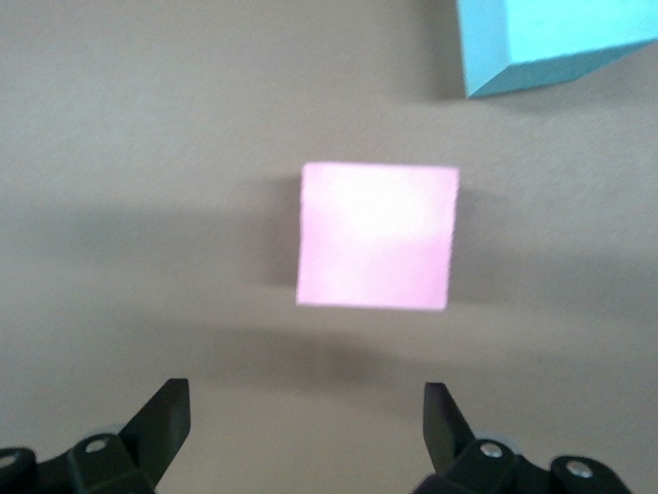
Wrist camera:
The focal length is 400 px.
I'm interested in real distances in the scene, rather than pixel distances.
range point (300, 203) to point (62, 40)	0.159 metres
distance from point (593, 386) to point (425, 83)	0.197 metres
range point (409, 453) to point (399, 199)	0.167 metres
point (399, 199) range from camera	0.157 metres
depth reading for point (300, 203)	0.223 metres
depth to point (62, 40)	0.218 metres
